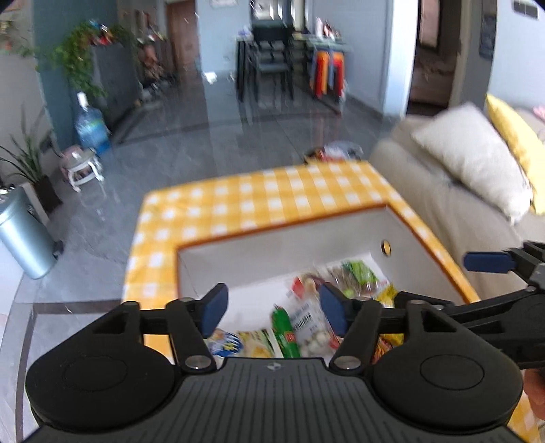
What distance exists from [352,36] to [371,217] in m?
2.75

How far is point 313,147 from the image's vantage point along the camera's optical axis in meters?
1.64

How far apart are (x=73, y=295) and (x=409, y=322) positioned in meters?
1.15

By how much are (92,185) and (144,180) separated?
438mm

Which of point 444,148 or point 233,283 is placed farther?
point 444,148

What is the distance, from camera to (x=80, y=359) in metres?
0.05

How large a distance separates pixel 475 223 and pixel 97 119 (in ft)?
8.05

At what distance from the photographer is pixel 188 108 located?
8.096ft

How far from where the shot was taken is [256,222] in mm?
474

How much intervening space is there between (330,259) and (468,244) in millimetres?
398

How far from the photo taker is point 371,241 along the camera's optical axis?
0.38m

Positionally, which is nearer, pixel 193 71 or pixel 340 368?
pixel 340 368

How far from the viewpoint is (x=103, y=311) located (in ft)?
2.43

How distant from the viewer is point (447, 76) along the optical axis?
2.63 m

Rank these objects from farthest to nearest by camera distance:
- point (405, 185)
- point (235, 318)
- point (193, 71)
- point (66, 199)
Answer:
point (193, 71) → point (66, 199) → point (405, 185) → point (235, 318)

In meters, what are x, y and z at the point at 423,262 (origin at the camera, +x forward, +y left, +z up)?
(0.283, -0.191, -0.044)

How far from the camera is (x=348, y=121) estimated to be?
2.07 meters

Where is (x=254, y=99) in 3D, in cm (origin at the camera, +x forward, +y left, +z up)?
(257.1, 22.0, 142.6)

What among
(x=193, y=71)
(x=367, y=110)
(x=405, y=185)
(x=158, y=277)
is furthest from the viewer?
(x=193, y=71)

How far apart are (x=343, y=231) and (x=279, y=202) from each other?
197 mm

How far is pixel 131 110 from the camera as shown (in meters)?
2.73

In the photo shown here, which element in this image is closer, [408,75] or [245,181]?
[245,181]

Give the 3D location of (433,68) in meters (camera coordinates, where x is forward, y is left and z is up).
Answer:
(2.823, -2.502, 2.514)
